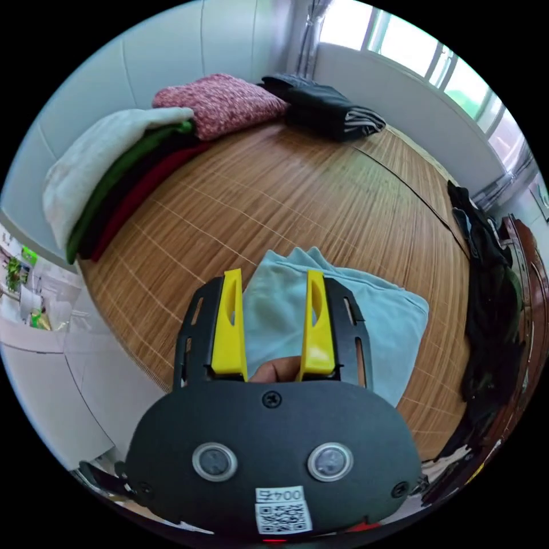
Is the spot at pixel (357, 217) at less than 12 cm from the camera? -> no
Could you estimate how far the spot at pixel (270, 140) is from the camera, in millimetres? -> 333
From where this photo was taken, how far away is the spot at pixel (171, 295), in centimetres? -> 20.5
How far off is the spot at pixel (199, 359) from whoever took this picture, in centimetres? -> 6.1
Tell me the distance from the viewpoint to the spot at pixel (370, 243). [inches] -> 10.3
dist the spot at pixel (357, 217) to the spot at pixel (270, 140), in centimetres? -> 30.9
